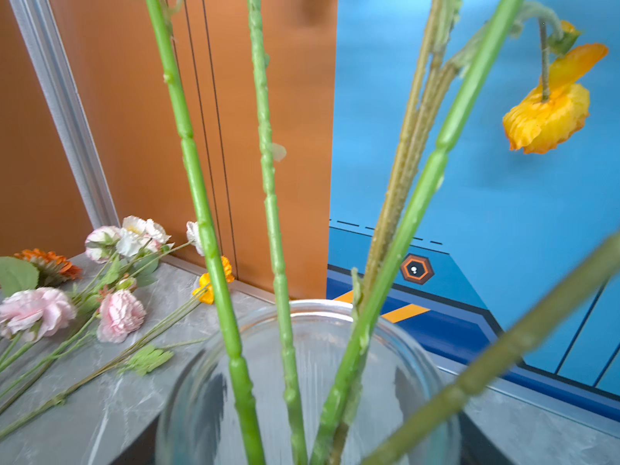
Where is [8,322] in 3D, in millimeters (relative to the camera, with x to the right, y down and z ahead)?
(-388, 109, 343)

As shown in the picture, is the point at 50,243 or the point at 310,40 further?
the point at 50,243

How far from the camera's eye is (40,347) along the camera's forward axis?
1.279 ft

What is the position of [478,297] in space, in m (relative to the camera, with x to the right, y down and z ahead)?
(0.224, 0.080, 0.347)

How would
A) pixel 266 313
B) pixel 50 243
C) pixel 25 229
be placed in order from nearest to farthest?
1. pixel 266 313
2. pixel 25 229
3. pixel 50 243

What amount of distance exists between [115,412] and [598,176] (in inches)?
22.39

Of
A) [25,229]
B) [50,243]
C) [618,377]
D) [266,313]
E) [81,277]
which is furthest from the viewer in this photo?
[50,243]

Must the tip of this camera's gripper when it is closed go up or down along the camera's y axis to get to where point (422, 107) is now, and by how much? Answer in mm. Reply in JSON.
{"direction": "up", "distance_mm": 73}

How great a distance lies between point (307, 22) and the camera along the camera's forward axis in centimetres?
31.0

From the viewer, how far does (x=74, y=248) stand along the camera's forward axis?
2.137ft

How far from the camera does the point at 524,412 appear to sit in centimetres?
31.3

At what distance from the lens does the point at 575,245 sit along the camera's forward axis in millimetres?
279

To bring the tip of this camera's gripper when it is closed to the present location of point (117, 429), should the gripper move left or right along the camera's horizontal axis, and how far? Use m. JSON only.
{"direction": "left", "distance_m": 0.213}

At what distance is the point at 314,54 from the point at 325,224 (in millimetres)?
217

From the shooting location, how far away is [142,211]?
24.74 inches

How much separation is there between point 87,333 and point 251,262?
26.7cm

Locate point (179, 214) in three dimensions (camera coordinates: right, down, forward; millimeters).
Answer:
(-282, -38, 567)

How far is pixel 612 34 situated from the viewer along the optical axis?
212mm

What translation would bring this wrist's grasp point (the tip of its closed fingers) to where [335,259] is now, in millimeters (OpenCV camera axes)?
(42, -8, 332)

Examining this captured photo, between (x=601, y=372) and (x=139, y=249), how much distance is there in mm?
685

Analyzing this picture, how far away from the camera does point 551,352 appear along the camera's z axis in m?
0.333

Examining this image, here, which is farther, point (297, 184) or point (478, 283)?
point (297, 184)

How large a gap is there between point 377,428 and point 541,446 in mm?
361

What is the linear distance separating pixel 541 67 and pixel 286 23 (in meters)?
0.279

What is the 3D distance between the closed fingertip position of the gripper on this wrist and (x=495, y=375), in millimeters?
62

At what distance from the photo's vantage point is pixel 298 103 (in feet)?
1.164

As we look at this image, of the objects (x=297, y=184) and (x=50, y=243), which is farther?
(x=50, y=243)
